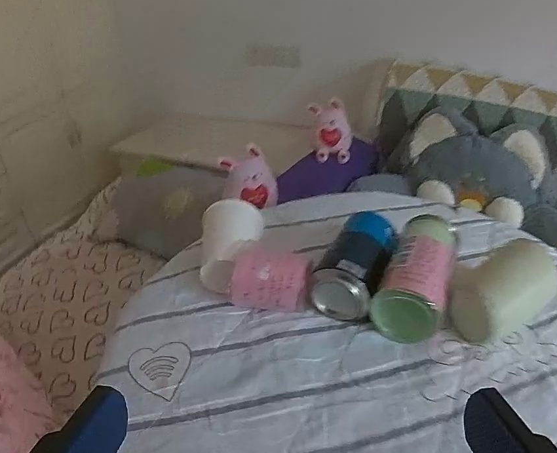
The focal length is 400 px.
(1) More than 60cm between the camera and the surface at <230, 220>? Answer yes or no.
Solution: No
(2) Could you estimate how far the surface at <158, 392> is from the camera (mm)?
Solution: About 320mm from the camera.
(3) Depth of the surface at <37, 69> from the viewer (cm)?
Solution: Close to 152.4cm.
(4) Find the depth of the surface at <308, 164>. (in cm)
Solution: It's about 101.9cm away.
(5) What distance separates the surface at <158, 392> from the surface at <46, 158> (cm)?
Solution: I'd say 176.5cm.
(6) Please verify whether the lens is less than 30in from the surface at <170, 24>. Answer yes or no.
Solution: No
